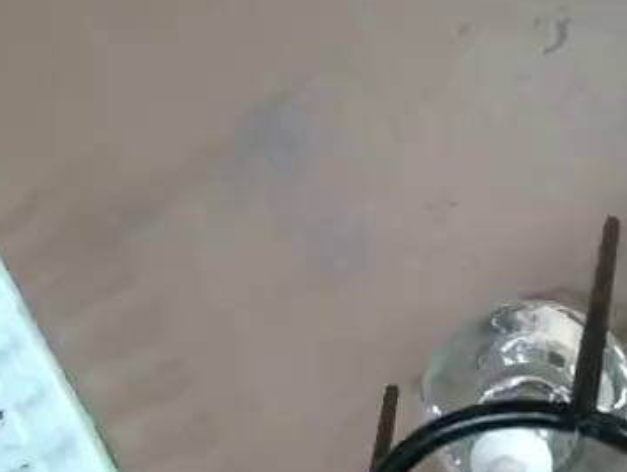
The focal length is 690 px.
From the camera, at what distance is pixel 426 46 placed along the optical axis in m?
0.275

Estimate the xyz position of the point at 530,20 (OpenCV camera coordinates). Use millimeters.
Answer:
(83, -82, 259)

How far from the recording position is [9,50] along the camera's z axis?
1.160 feet

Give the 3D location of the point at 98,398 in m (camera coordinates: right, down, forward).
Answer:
(-0.106, 0.082, 0.351)

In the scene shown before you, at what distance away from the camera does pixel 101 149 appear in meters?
0.338

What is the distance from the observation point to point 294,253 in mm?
303

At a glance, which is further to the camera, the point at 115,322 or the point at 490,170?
the point at 115,322

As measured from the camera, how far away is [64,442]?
354 mm

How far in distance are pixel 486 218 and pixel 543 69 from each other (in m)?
0.060

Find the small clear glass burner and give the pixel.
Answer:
[534,388]

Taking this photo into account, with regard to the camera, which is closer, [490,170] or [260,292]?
[490,170]

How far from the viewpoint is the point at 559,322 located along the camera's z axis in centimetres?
25.1

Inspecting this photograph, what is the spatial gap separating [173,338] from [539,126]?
191 mm

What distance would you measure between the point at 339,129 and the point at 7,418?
227mm

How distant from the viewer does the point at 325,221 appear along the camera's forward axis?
0.973 ft

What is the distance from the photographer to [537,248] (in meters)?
0.262

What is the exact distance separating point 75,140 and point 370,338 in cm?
16.8

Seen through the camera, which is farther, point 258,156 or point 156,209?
point 156,209

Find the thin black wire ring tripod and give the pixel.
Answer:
(601, 306)
